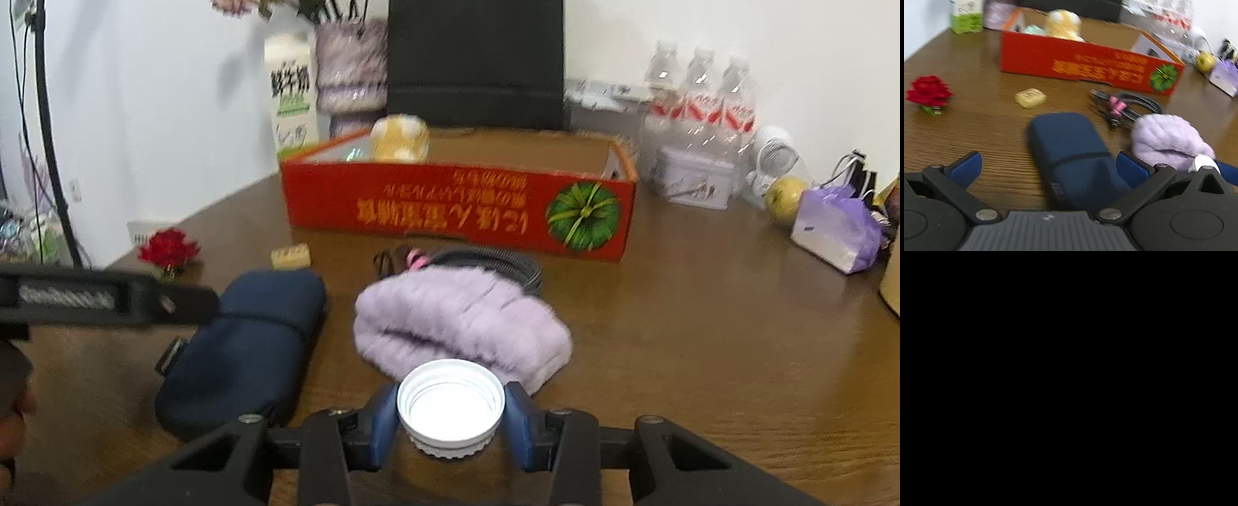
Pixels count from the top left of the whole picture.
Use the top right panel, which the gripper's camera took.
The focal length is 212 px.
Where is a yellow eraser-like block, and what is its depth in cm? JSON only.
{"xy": [1031, 98], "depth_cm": 27.2}
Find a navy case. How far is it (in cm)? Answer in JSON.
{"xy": [1073, 156], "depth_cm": 17.7}
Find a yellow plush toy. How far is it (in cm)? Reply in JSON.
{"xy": [1064, 25], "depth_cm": 34.5}
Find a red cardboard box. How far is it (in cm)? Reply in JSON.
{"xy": [1087, 65], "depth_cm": 32.6}
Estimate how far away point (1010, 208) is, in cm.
15.4
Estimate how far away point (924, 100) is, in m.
0.214
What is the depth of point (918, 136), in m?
0.199
